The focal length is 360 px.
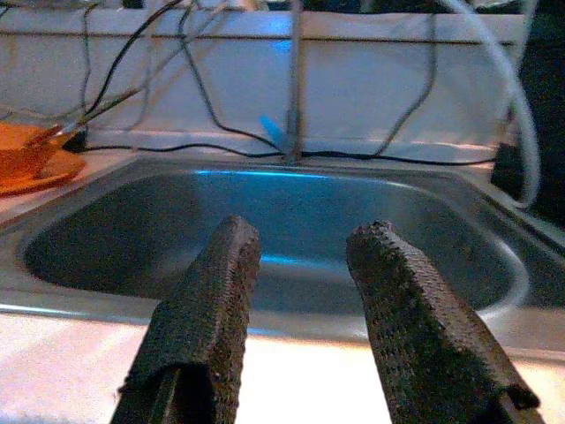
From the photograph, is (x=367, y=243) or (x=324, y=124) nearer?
(x=367, y=243)

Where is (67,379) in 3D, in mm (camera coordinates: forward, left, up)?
(179, 108, -86)

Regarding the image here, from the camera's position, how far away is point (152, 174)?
1.782ft

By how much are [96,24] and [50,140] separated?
236 mm

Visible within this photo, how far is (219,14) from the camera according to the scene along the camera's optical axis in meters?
0.54

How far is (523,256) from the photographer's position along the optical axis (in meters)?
0.32

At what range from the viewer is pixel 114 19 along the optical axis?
564mm

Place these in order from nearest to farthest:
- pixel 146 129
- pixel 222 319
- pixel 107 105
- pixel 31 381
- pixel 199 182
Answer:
1. pixel 222 319
2. pixel 31 381
3. pixel 107 105
4. pixel 199 182
5. pixel 146 129

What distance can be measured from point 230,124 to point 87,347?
487 millimetres

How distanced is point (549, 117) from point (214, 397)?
0.47 m

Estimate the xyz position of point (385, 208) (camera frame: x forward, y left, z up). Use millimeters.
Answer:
(538, -158, 1)

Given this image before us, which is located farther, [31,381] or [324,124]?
[324,124]

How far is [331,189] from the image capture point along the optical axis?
55.6 centimetres

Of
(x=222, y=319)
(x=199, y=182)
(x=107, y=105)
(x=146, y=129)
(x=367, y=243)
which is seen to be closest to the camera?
(x=222, y=319)

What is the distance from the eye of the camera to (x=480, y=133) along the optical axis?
59.6 centimetres

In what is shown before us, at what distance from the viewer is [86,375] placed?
18.1 cm

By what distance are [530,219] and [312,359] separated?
0.34 metres

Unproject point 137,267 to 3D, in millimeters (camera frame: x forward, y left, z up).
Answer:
(518, 210, -86)

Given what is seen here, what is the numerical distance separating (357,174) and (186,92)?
0.33 metres

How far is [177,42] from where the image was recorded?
56.9 centimetres

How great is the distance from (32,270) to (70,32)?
0.46 metres

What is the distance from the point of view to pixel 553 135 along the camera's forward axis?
381 mm

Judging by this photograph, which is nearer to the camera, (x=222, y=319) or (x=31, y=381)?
(x=222, y=319)
